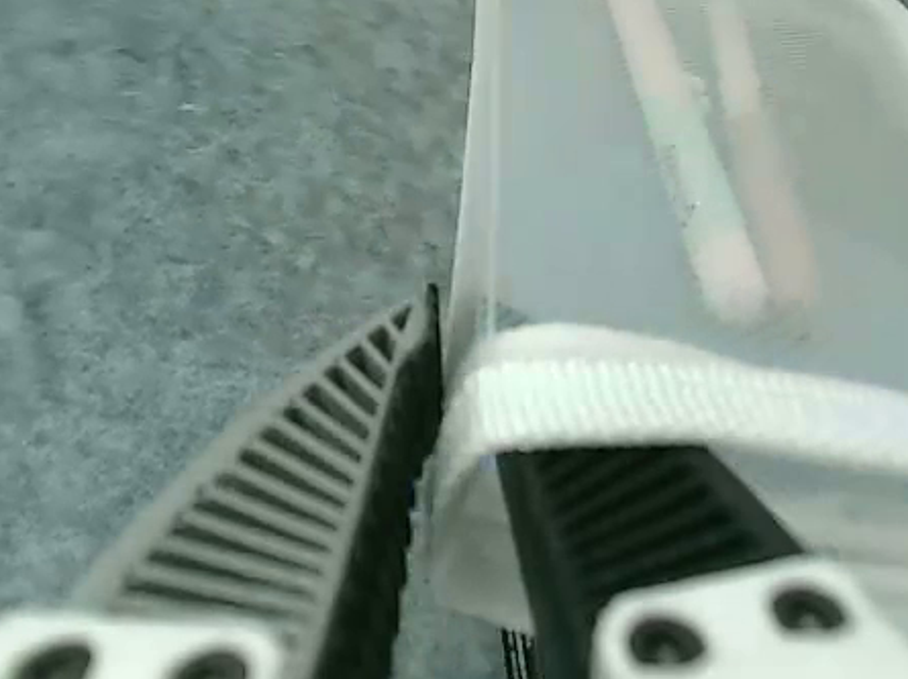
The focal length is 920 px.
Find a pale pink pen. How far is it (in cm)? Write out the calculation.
Position in the image: (641, 31)
Endpoints: (656, 150), (707, 131)
Span in the image = √((707 − 656)² + (150 − 131)²) = 54 px
Actual span ≈ 1.6 cm
Depth = focal length × actual span ÷ span in the image = 920 × 1.6 ÷ 54 = 27.3 cm
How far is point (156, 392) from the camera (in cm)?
24.7
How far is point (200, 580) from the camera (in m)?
0.08
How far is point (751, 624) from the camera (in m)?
0.07
